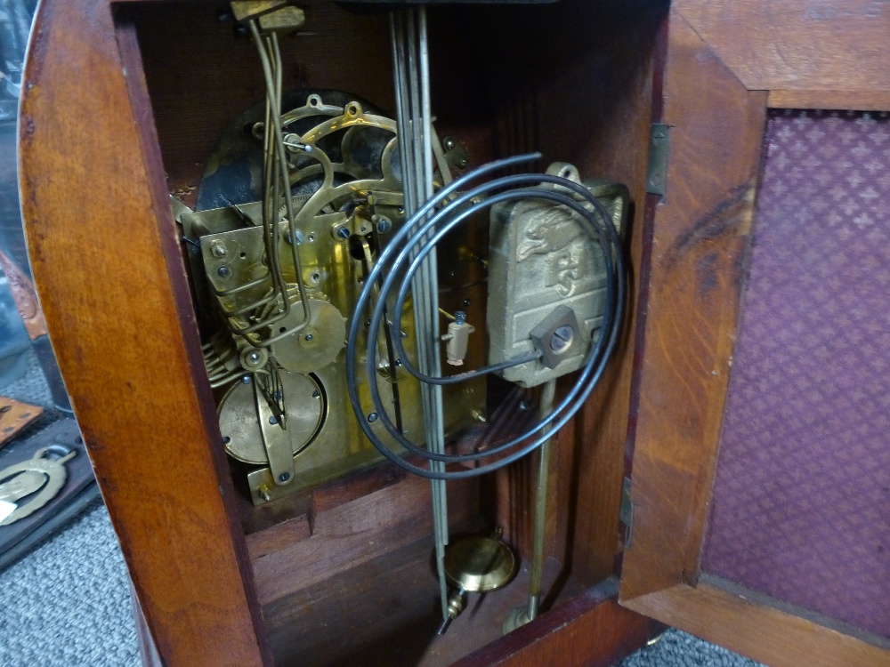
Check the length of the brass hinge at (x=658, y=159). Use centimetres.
Physically, the brass hinge at (x=658, y=159) is about 3.1 centimeters in length.
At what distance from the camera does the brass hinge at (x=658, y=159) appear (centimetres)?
The brass hinge at (x=658, y=159) lies at roughly 40.1 centimeters from the camera.
